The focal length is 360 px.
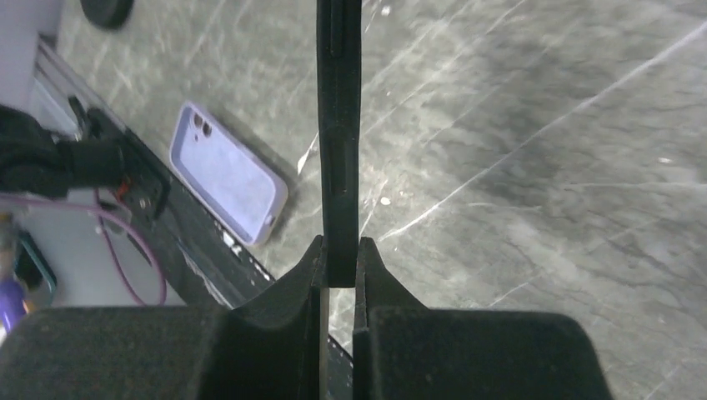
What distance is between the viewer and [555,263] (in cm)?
22.6

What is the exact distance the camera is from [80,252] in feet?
1.844

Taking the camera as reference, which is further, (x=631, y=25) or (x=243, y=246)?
(x=243, y=246)

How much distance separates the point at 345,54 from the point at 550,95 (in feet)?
0.569

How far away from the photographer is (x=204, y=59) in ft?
1.237

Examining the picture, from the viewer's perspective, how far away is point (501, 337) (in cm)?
3.3

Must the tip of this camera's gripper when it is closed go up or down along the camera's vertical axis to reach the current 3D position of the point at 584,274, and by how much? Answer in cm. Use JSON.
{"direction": "down", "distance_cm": 2.8}

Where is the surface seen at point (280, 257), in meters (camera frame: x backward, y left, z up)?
(-0.347, 0.076, -0.056)

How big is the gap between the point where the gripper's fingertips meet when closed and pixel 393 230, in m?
0.136

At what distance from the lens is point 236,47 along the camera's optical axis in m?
0.351

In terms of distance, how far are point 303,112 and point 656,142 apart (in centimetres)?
24.7

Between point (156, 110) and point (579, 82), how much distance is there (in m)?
0.434

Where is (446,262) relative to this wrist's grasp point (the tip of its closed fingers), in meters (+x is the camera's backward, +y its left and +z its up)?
(-0.113, -0.068, -0.028)

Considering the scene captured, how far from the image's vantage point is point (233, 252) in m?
0.380

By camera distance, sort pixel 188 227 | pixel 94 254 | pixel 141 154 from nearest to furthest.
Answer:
1. pixel 188 227
2. pixel 141 154
3. pixel 94 254

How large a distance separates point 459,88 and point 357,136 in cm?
16.7

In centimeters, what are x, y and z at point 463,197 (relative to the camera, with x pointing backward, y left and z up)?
(-25.1, -7.2, 0.0)

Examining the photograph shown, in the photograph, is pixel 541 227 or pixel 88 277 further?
pixel 88 277

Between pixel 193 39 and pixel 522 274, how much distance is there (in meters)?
0.388

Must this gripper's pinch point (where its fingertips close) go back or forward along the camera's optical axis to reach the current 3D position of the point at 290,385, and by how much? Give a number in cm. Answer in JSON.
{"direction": "back", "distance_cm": 9.3}

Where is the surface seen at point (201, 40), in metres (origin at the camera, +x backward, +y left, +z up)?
(-0.377, 0.167, 0.166)

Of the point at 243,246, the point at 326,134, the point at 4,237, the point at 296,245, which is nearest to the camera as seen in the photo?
the point at 326,134

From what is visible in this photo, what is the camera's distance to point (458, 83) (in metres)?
0.247

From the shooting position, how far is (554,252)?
22.6cm

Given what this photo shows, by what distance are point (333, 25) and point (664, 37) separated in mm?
198

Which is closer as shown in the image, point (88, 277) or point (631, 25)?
point (631, 25)

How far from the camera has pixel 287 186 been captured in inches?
12.71
